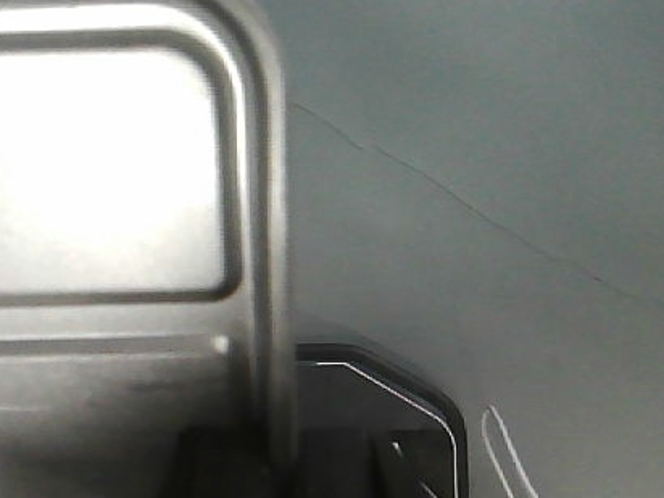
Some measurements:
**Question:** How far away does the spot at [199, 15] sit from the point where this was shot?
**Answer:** approx. 9.9 centimetres

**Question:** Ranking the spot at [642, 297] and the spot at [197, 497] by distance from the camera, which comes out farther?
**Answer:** the spot at [642, 297]

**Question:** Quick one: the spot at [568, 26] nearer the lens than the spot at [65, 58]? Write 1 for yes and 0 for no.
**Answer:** 0

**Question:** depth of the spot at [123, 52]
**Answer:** approx. 10.3 centimetres

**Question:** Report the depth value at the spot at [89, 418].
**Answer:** approx. 12.0 centimetres

